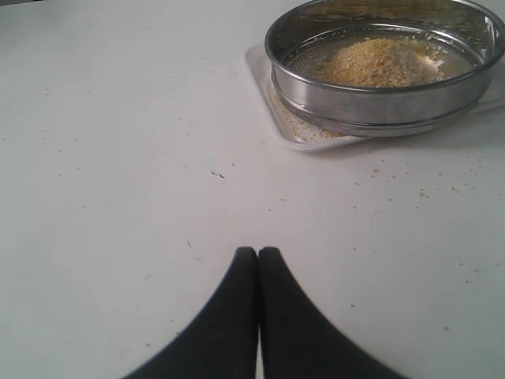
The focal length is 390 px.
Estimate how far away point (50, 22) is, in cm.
60.3
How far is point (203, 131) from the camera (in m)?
0.372
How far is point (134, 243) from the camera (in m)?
0.283
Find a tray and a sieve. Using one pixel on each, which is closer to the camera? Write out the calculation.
Tray: at (264, 95), depth ≈ 39.5 cm
Sieve: at (379, 95), depth ≈ 28.5 cm
Comparison: 28.5 < 39.5
Closer: sieve
